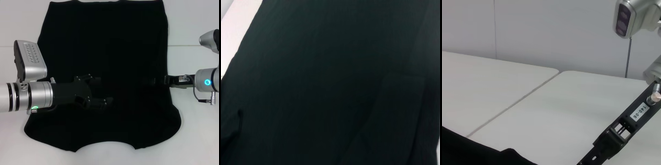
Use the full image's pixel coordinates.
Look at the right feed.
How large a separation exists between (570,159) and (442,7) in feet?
2.316

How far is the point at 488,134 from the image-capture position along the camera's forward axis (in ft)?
1.744

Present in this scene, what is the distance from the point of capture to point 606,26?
0.845m

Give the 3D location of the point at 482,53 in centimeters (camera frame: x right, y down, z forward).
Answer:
(-20.9, -8.8, 99.2)

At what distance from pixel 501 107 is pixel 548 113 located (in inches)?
3.77

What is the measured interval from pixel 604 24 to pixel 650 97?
1.633ft

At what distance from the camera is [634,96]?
2.347 feet

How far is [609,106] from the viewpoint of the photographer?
662 millimetres

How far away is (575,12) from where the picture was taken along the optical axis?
33.87 inches

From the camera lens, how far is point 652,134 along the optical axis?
55.2cm

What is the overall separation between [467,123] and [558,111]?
17.1 cm

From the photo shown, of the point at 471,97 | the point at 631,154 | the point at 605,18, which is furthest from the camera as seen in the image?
the point at 605,18

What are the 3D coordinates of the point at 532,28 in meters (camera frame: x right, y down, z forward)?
(-0.053, -0.148, 0.913)

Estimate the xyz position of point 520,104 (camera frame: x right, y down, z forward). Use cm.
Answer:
(-6.2, 4.3, 65.6)

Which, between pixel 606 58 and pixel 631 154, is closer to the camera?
pixel 631 154

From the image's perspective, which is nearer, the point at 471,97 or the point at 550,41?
the point at 471,97

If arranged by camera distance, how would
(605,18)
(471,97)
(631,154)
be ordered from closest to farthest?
(631,154)
(471,97)
(605,18)

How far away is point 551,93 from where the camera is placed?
72.2 centimetres

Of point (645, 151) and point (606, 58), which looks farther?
point (606, 58)

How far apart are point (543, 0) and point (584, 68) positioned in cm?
20.9

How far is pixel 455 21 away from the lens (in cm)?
98.6

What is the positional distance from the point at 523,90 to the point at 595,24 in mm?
268

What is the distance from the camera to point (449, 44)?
40.16 inches
